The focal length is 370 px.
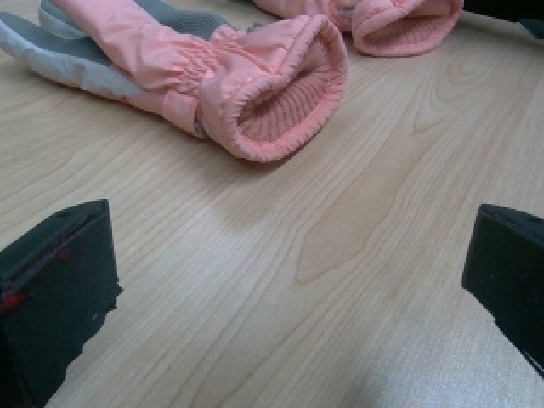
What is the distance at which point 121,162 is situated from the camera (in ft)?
0.596

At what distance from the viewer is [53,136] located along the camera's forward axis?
19.2 centimetres

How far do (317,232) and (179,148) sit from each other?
0.086m

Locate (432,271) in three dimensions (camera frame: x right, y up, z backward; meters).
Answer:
(0.064, -0.027, -0.149)

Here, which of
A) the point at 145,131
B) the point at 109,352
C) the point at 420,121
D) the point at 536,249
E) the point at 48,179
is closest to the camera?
the point at 536,249

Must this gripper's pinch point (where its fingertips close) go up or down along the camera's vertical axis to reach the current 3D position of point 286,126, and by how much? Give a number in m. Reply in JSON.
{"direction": "up", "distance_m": 0.047}

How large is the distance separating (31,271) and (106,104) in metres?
0.182

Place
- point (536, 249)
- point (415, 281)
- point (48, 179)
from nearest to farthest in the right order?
point (536, 249), point (415, 281), point (48, 179)

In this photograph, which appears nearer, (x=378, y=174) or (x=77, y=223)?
(x=77, y=223)

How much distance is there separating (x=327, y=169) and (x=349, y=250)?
0.051 metres

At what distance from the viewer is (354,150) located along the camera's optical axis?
0.201 metres

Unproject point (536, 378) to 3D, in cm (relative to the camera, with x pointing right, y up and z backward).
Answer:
(8.5, -5.6, -12.2)

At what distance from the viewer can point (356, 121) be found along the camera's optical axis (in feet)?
0.728

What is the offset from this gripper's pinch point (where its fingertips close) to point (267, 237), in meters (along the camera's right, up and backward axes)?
(-0.006, -0.006, -0.041)

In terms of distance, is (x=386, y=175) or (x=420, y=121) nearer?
(x=386, y=175)

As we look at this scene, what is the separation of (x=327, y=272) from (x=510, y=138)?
0.504 feet

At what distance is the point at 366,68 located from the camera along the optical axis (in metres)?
0.272

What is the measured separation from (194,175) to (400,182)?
10.1cm

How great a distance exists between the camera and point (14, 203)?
15.8 cm

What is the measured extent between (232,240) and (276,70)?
0.269 feet

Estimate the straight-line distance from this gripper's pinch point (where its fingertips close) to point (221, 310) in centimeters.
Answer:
4.1

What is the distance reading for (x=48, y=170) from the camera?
174 millimetres

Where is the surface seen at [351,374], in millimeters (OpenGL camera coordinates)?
(25, -54, -118)

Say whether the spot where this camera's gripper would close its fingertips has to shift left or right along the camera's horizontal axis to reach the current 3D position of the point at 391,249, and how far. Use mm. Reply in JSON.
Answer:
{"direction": "right", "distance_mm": 45}

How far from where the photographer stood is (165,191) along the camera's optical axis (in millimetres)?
170

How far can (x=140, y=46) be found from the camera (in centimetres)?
19.1

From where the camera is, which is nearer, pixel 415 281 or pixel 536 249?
pixel 536 249
